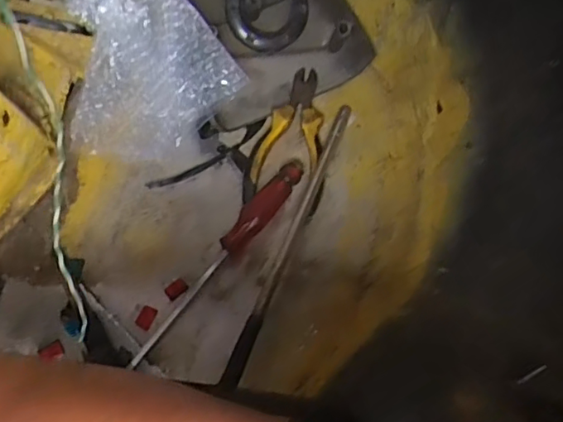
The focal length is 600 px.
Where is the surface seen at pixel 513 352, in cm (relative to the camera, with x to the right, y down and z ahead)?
(12.7, 7.8, 33.4)

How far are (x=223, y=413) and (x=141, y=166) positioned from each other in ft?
1.165

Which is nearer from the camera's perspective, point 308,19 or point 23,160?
point 23,160

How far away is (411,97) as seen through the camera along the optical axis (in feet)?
1.822

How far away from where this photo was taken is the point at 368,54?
57.7 cm

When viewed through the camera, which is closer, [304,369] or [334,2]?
[304,369]

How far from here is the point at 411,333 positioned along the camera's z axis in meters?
0.413

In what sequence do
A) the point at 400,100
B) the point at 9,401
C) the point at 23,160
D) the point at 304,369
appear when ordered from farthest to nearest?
the point at 400,100 > the point at 23,160 > the point at 304,369 > the point at 9,401

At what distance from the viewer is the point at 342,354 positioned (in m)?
0.442

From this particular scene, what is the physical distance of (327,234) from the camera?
54.2 cm

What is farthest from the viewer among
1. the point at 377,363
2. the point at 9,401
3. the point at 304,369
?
the point at 304,369

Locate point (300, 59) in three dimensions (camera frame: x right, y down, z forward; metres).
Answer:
(0.018, -0.151, 0.596)

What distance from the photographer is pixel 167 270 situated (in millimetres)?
516

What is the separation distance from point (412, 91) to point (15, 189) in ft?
1.214

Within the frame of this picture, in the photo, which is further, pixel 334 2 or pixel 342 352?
pixel 334 2

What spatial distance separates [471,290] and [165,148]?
0.304 m

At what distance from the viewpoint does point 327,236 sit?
1.776 feet

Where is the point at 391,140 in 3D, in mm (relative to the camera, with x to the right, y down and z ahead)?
(101, -65, 557)

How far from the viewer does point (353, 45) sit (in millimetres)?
583

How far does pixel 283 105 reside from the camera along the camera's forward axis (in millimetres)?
582

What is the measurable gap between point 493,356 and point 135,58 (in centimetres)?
36.9

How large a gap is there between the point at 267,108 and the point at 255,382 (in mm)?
264

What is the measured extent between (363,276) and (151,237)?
0.622 ft
